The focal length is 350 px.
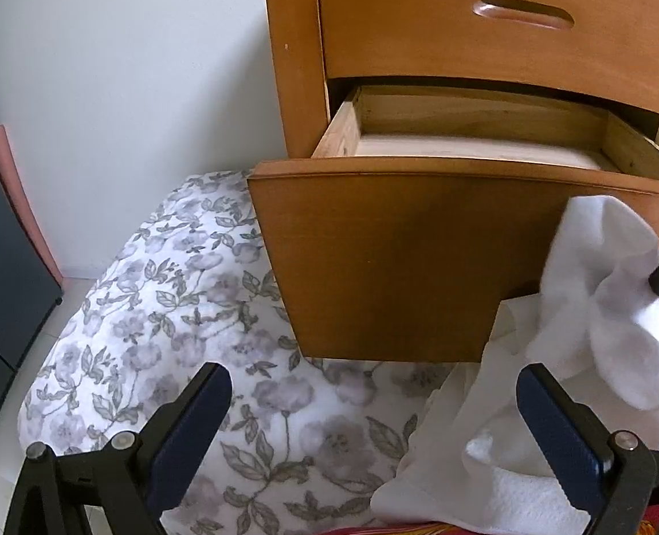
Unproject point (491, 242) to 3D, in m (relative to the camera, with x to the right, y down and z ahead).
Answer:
(0.082, -0.013, 0.166)

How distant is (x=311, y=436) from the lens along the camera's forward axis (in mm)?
331

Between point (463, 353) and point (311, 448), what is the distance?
0.624 feet

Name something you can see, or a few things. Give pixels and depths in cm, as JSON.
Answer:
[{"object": "glossy wooden nightstand", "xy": [488, 17], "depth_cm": 23.5}, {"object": "grey-flowered bedspread", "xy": [156, 332], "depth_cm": 46.2}, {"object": "soft white underwear", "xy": [620, 309], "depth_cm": 11.5}]

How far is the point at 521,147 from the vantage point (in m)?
0.383

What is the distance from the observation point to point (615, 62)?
8.56 inches

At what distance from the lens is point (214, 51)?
0.662m

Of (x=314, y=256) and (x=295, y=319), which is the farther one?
(x=295, y=319)

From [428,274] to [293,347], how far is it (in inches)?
10.51

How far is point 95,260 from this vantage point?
1.245 meters

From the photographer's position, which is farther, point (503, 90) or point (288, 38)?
point (503, 90)

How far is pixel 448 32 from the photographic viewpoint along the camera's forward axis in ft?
0.835

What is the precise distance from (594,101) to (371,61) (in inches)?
12.93

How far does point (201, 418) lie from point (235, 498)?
27.5 centimetres

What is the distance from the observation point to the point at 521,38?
239 mm

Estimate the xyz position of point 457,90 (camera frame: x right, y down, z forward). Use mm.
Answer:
(156, -226, 384)

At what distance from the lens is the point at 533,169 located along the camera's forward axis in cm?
14.0

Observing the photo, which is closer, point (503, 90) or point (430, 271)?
point (430, 271)
